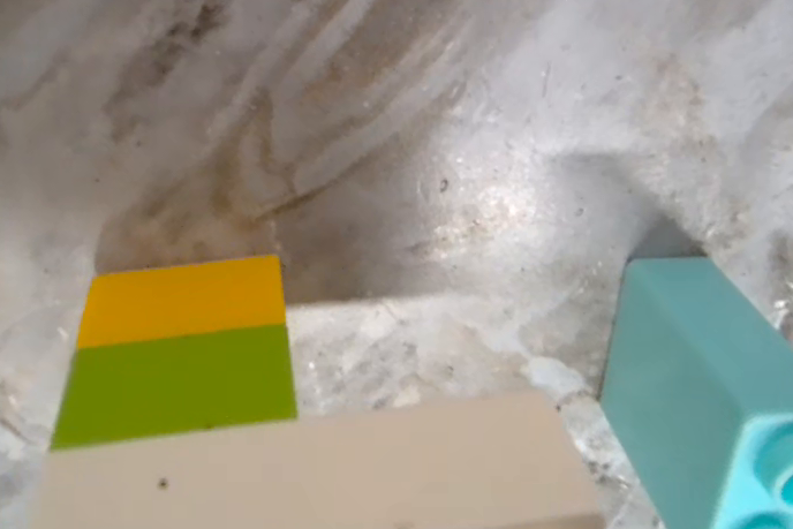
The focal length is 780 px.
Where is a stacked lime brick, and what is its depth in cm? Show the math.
Position in the image: (174, 385)
Endpoints: (71, 364), (289, 338)
Apparent size = √((289 - 71)² + (364 - 338)²) = 220 px
Real size ≈ 3.1 cm
Depth = focal length × real size / apparent size = 780 × 3.1 / 220 = 11.0 cm
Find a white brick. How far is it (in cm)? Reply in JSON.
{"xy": [308, 503], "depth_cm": 8.6}
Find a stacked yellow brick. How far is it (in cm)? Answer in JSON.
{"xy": [182, 300], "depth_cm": 12.0}
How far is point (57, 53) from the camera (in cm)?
11.6
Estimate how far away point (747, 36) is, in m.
0.12
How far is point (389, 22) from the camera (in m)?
0.12
